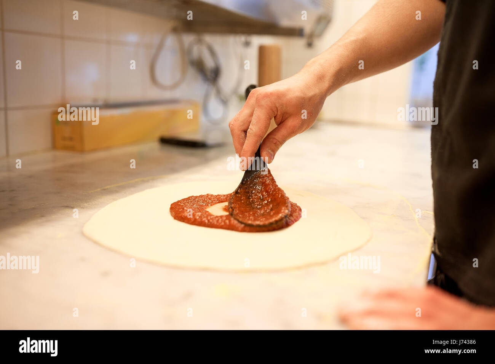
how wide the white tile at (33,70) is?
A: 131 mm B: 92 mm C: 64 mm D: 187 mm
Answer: A
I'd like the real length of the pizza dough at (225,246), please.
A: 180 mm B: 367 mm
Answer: B
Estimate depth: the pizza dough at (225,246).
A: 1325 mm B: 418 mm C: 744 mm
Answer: C
